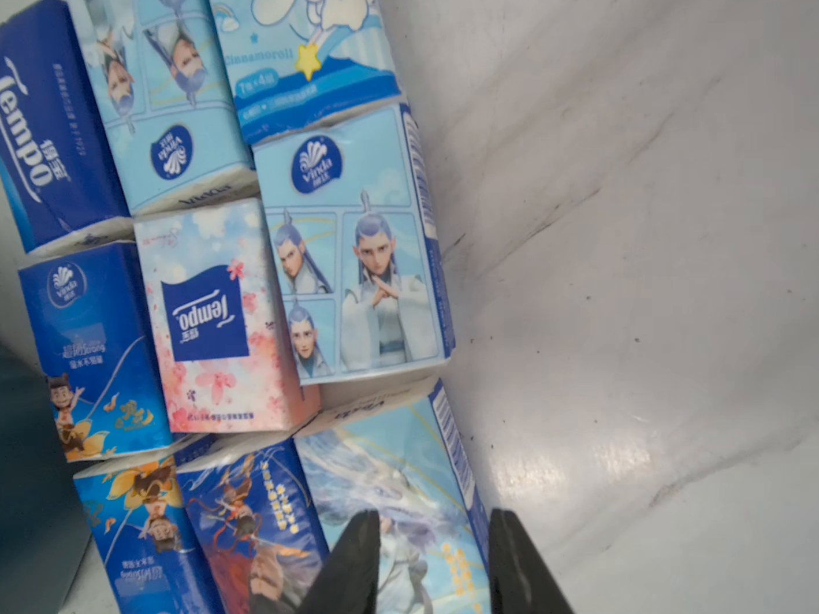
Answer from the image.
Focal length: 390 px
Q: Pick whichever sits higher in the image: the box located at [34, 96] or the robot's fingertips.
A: the box located at [34, 96]
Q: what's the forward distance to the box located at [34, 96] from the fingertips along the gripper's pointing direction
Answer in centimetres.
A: ~8.9 cm
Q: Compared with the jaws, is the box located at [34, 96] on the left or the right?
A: left
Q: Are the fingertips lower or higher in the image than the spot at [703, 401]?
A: lower
